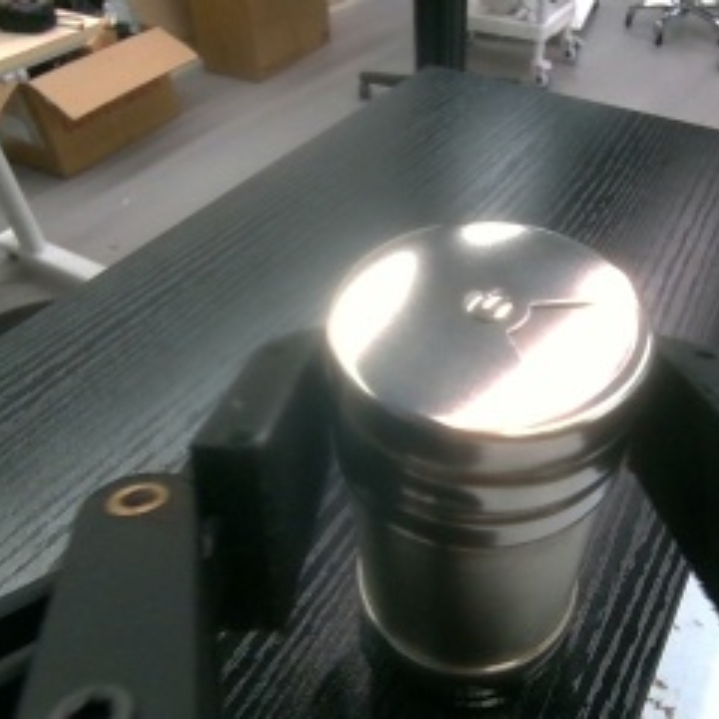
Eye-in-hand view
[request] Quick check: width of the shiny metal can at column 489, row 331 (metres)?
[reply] 0.036 metres.
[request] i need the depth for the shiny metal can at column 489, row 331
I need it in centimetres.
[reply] 8.1 centimetres.
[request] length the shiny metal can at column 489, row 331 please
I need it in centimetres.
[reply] 6.9 centimetres.
